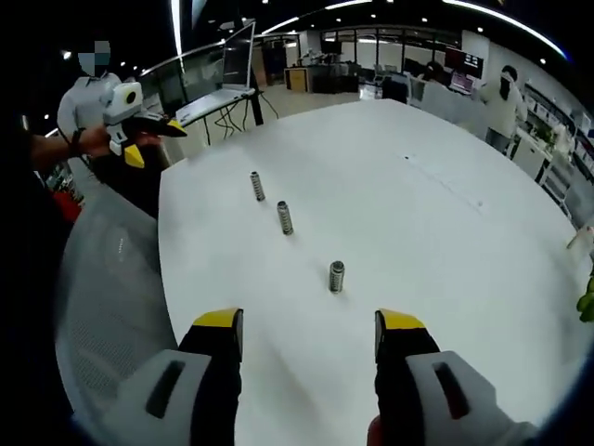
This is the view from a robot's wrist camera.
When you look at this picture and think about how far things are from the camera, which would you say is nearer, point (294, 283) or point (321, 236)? I'd say point (294, 283).
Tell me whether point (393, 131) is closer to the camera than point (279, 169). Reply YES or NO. NO
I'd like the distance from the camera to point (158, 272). 287mm.
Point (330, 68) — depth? Around 3704mm.
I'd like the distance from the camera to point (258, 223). About 320mm.
